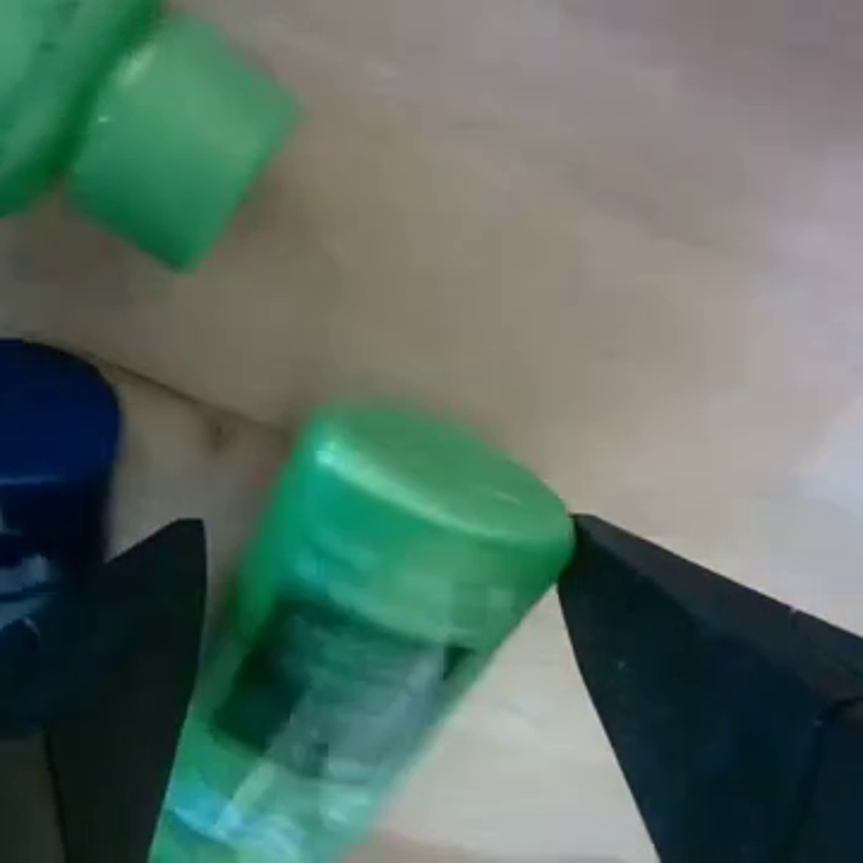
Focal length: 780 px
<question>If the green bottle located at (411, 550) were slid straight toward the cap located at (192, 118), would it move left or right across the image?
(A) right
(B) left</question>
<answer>(B)</answer>
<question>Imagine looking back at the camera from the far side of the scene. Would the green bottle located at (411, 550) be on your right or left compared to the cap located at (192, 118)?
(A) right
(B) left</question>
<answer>(B)</answer>
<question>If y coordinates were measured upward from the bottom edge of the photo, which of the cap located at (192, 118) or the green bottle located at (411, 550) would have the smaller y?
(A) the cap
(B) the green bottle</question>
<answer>(B)</answer>
